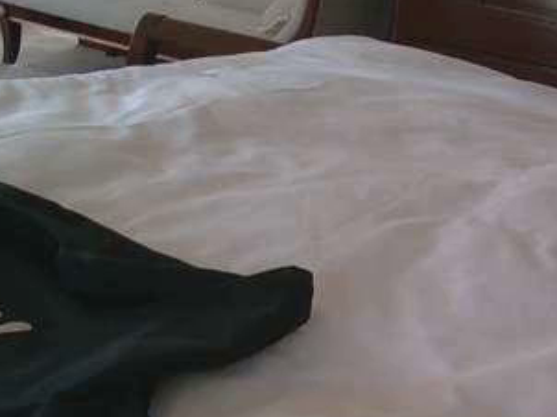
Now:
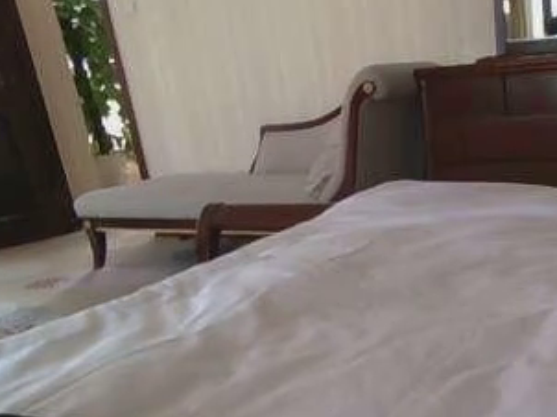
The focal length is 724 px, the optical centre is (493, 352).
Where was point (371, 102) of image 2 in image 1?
out of view
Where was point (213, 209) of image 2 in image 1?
[152, 20]
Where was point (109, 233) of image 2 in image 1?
[26, 26]
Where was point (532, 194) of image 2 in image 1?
[496, 79]
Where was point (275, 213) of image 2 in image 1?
[223, 41]
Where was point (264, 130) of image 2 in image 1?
out of view
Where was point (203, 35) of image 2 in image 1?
out of view
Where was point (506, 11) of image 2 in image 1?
out of view
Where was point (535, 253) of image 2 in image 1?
[491, 131]
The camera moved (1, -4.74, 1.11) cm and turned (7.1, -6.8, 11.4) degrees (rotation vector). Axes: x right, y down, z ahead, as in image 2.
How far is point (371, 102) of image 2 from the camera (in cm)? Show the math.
In image 1: out of view, so can't triangulate
Estimated depth ≈ 298.1 cm
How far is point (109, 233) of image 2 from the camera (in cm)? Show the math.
In image 1: (26, 26)
Lens distortion: too large to triangulate
Estimated depth ≈ 409.7 cm
